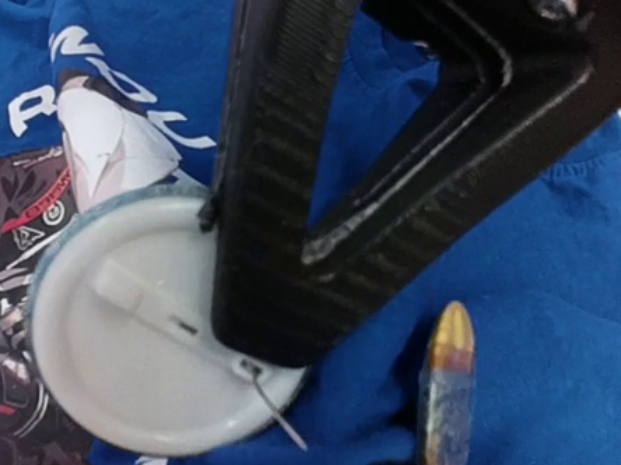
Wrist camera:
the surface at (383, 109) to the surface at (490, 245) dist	2.8 inches.
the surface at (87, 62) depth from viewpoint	6.0 inches.
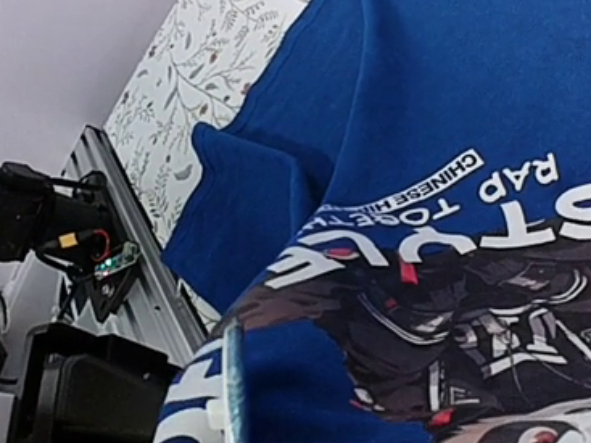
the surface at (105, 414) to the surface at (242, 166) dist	10.6 inches.
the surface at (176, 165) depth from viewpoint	18.5 inches.
